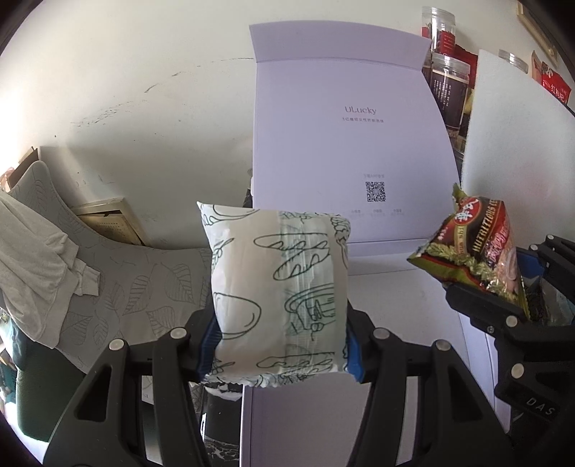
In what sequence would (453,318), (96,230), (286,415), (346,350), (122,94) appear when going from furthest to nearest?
(96,230) → (122,94) → (453,318) → (286,415) → (346,350)

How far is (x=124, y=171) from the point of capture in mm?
475

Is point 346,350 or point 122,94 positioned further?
point 122,94

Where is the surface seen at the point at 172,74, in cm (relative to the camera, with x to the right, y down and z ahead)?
(-20.5, -29.6, 30.3)

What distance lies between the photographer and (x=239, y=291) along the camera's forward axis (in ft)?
0.255

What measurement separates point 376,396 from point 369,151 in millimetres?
199

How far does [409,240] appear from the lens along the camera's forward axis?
18.2cm

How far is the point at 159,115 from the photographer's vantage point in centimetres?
36.8

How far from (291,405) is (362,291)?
0.133 m

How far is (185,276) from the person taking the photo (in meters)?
0.584

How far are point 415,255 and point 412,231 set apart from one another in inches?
3.69

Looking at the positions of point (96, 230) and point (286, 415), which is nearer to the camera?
point (286, 415)

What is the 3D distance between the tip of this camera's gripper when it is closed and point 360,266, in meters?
0.115

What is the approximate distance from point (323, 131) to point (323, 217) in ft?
0.446

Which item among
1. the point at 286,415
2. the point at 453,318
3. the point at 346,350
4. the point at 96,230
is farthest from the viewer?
the point at 96,230

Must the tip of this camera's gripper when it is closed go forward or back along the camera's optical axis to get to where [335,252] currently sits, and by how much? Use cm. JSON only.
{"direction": "back", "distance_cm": 4.2}

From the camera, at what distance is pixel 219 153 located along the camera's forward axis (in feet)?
1.439

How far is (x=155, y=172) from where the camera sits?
0.479m

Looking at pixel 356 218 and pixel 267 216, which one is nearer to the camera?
pixel 267 216

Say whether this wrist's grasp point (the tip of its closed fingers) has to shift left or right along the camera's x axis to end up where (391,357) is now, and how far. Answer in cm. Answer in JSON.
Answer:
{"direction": "right", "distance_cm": 3.9}

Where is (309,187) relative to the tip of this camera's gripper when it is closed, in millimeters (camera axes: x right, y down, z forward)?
(26, -73, 63)

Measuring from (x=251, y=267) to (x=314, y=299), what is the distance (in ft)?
0.087

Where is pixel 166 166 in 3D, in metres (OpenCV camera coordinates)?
(-0.274, -0.153, 0.466)

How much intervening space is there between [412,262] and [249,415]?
0.501ft

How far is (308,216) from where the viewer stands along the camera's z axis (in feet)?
0.323

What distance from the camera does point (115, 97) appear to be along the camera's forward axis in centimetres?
32.1

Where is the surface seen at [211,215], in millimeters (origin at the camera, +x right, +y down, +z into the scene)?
(-32, -7, 98)
